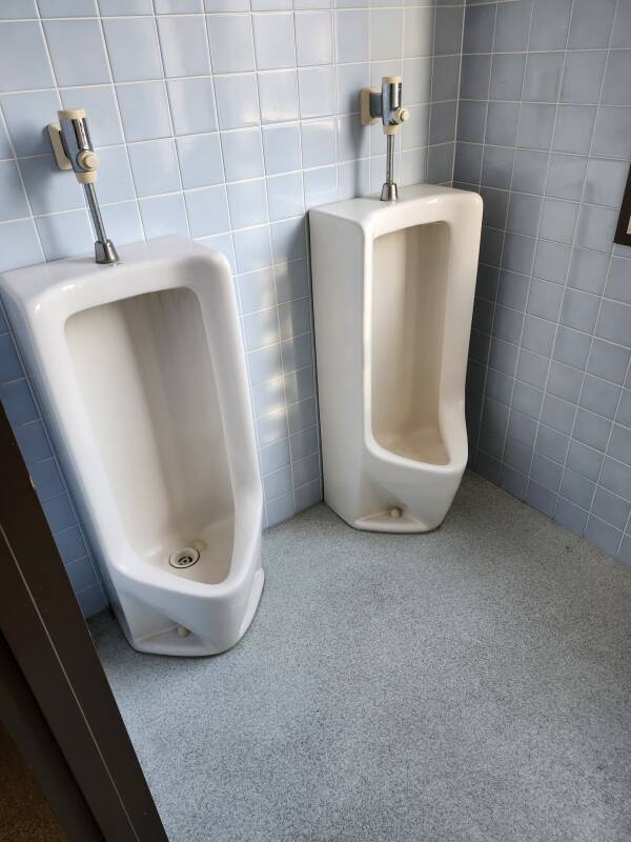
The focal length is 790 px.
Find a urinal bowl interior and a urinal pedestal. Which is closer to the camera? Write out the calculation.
Urinal bowl interior: at (158, 426), depth ~ 163.3 cm
Urinal pedestal: at (394, 353), depth ~ 194.1 cm
Depths: 163.3 < 194.1
Answer: urinal bowl interior
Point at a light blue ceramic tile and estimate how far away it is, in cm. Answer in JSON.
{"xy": [49, 186], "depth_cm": 136.6}
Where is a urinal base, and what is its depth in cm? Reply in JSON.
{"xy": [194, 640], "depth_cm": 167.0}
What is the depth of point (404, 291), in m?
1.87
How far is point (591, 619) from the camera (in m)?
1.69
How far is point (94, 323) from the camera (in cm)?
147.2
